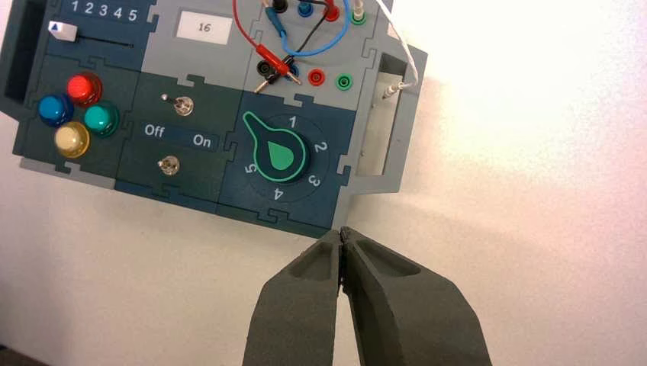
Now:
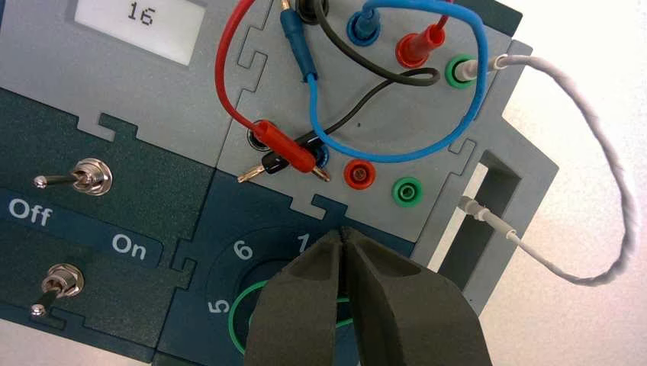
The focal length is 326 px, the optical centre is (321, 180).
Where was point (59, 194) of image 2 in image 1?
[168, 118]
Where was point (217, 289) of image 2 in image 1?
[249, 158]
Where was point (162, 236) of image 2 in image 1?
[218, 132]
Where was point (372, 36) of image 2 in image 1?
[309, 12]
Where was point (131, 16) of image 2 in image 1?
[200, 29]
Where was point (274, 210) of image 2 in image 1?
[275, 106]
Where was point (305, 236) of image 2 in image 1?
[294, 118]
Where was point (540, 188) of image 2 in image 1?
[420, 66]
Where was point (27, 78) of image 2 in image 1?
[156, 65]
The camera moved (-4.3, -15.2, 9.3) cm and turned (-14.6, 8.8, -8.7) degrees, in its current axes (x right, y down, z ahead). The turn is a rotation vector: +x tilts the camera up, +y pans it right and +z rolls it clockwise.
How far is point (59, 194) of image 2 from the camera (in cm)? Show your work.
In image 1: (168, 118)
Lens distortion: small
Without the rotation = (168, 118) rotated by (14.6, -8.8, 8.7) degrees = (102, -18)
Shift in y = -18 − 194 = -212 px
Pixels from centre = -18 − 180 = -198 px
Depth = (focal length × move down − pixels from centre × move ahead) / shift = (326 × (-15.2) − (-198) × 9.3) / (-212) = (-4955.2 − (-1841.4)) / (-212) = -3113.8 / (-212) = 14.7 cm
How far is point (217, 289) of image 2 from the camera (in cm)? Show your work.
In image 1: (249, 158)
Lens distortion: small
Without the rotation = (249, 158) rotated by (14.6, -8.8, 8.7) degrees = (200, 52)
Shift in y = 52 − 289 = -237 px
Pixels from centre = 52 − 180 = -128 px
Depth = (focal length × move down − pixels from centre × move ahead) / shift = (326 × (-15.2) − (-128) × 9.3) / (-237) = (-4955.2 − (-1190.4)) / (-237) = -3764.8 / (-237) = 15.9 cm
